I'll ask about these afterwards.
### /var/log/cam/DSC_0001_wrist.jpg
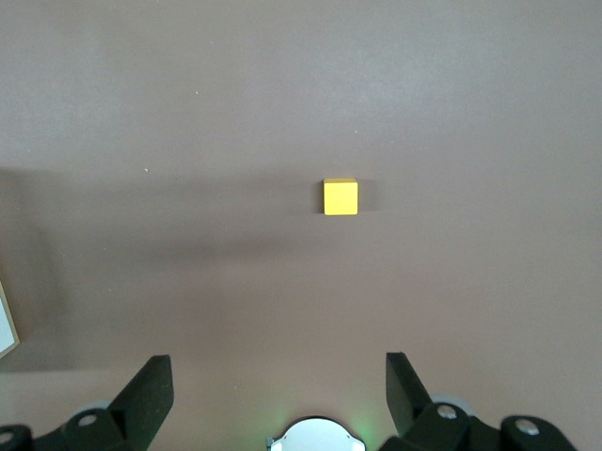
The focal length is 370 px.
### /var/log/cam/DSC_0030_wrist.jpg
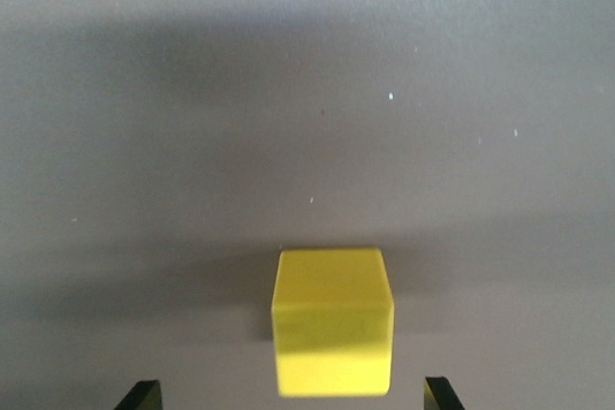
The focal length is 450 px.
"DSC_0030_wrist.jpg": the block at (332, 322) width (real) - 5.0 cm
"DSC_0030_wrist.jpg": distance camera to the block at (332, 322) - 18.4 cm
